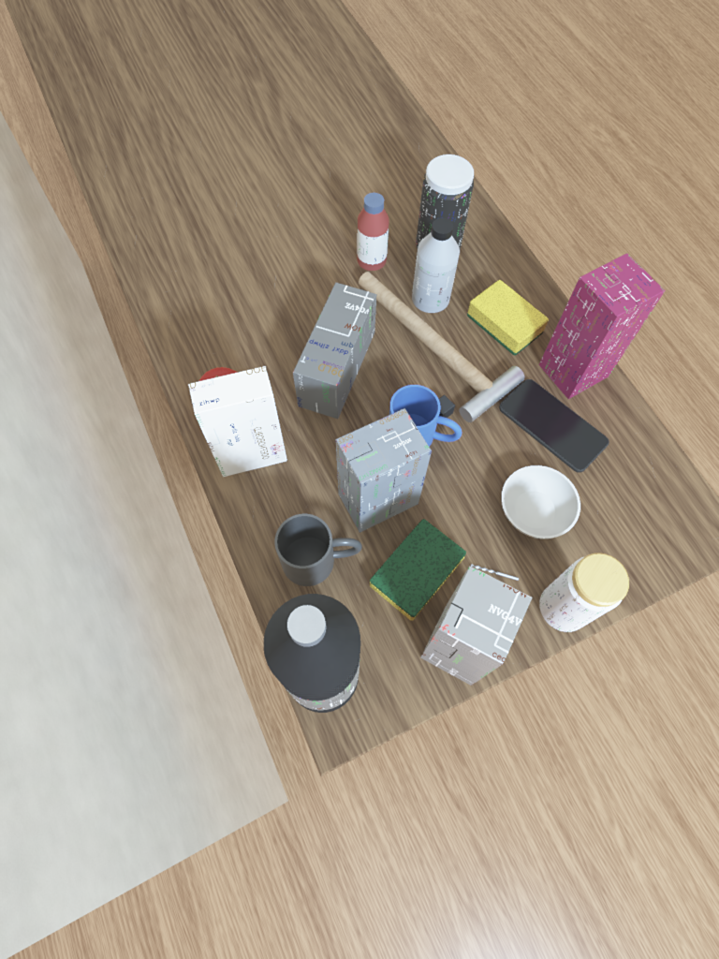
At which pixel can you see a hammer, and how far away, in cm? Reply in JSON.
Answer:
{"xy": [447, 353], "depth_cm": 95.6}

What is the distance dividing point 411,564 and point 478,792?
94.5cm

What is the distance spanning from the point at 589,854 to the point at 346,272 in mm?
1369

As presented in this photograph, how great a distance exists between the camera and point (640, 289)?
2.601 ft

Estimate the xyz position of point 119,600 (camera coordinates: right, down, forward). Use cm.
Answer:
(-27.3, 13.8, 72.3)

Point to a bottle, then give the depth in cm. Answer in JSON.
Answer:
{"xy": [435, 268], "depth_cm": 92.6}

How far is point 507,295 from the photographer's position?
988 mm

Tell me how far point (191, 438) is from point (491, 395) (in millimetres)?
438

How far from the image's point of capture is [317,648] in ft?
1.71

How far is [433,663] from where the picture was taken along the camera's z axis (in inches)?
30.85

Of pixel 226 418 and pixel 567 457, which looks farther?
pixel 567 457

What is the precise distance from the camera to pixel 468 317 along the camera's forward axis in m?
1.01

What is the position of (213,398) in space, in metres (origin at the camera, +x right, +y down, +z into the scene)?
(-0.170, -0.094, 0.741)

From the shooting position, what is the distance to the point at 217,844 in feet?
4.74

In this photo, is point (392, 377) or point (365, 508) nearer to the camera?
point (365, 508)

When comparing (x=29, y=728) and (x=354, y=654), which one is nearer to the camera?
(x=29, y=728)

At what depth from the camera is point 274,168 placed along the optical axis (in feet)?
3.76

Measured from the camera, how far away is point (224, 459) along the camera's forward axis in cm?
84.9

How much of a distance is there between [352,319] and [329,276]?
0.614 ft
